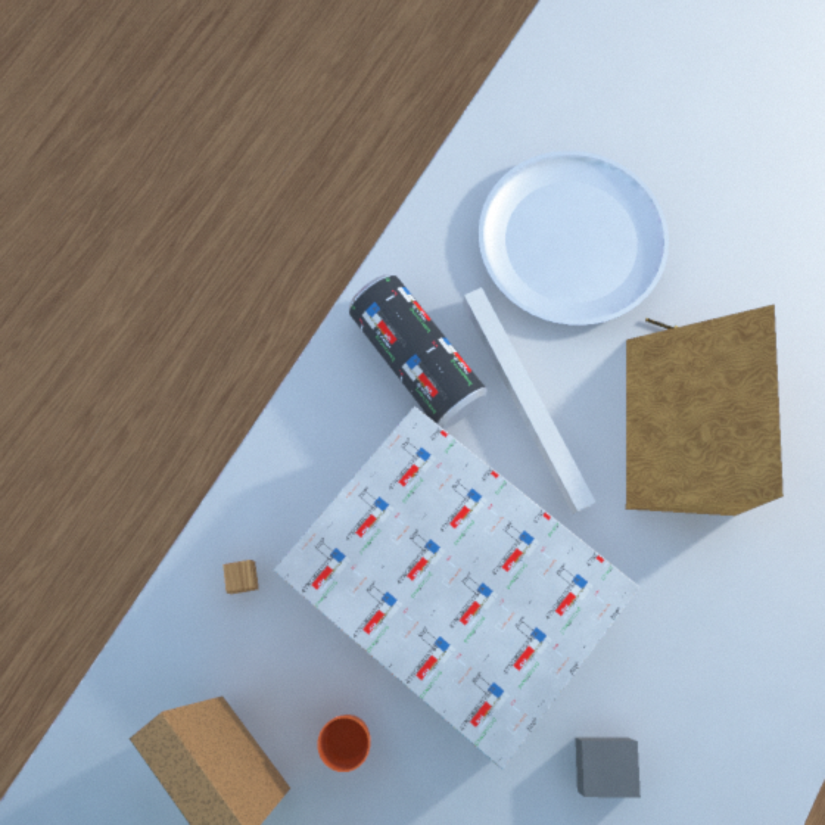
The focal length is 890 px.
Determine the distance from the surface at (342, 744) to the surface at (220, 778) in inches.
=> 6.8
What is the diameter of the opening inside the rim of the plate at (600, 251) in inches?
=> 6.4
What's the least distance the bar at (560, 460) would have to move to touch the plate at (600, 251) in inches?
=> 0.6
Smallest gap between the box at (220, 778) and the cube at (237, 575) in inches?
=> 3.1
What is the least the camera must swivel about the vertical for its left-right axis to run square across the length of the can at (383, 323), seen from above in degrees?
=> 38
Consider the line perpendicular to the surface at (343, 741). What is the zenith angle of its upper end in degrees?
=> 0
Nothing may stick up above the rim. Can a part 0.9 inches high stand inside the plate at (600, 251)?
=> No
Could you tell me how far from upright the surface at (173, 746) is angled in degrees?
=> 89
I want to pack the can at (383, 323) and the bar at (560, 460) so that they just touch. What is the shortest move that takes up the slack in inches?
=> 0.9
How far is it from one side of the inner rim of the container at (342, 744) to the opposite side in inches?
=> 1.4
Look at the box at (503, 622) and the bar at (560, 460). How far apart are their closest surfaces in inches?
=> 1.0
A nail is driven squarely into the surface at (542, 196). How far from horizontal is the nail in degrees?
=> 90
